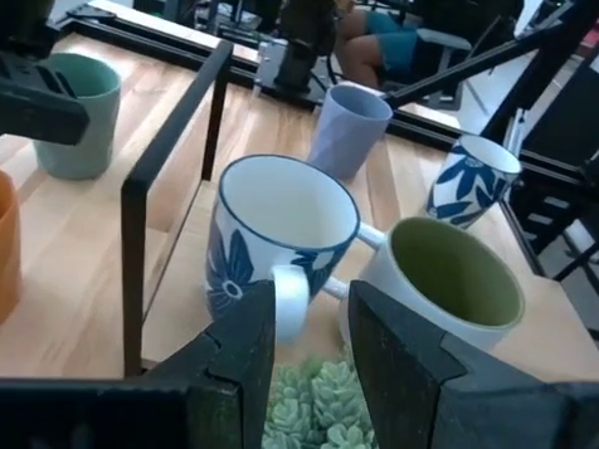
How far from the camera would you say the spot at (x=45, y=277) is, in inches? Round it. 12
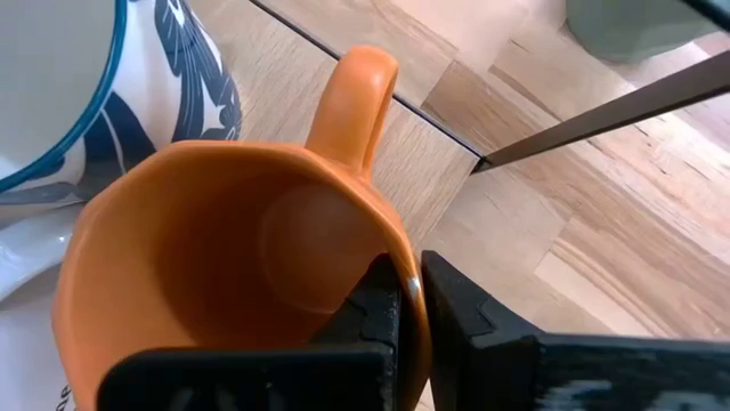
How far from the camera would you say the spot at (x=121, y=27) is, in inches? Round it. 3
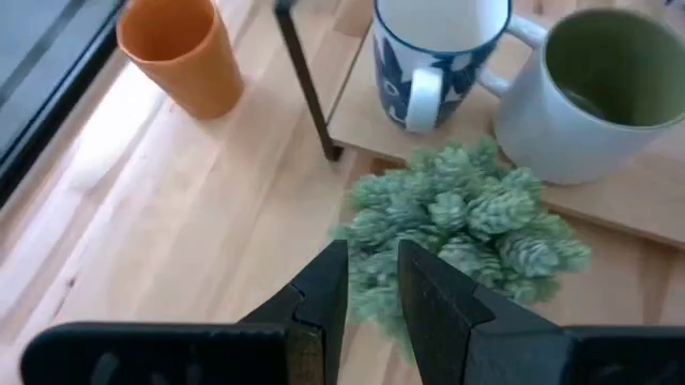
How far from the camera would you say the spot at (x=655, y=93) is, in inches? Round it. 9
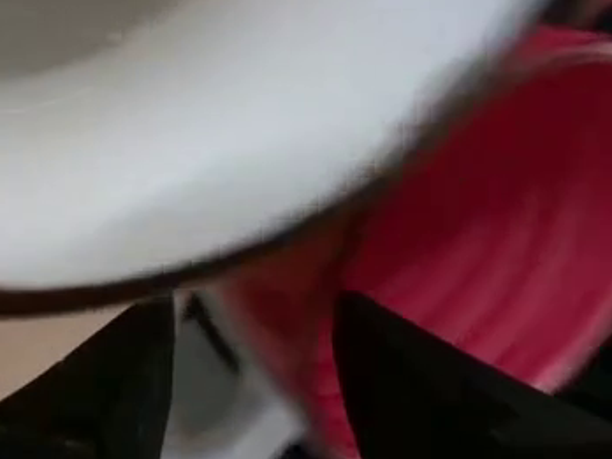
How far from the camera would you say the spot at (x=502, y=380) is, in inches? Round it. 3
